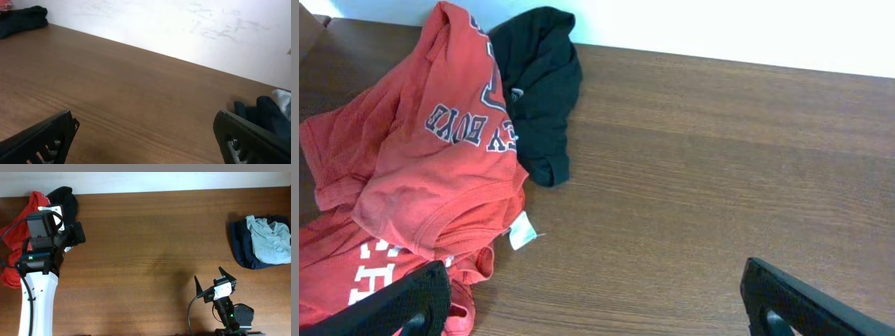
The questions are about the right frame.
(1) Is the tool tip left of the black garment at column 542, row 84?
Solution: no
(2) Horizontal alignment with the small white label at column 522, row 231 requires moving which way, left or right?
Solution: left
(3) Find the depth of the small white label at column 522, row 231. Use inches. Say it as you would aloud.
Solution: fifteen inches
(4) What's the forward offset of the black garment at column 542, row 84 from the fingertips along the tool axis (inches)? Say it as you would aloud.
Solution: fourteen inches
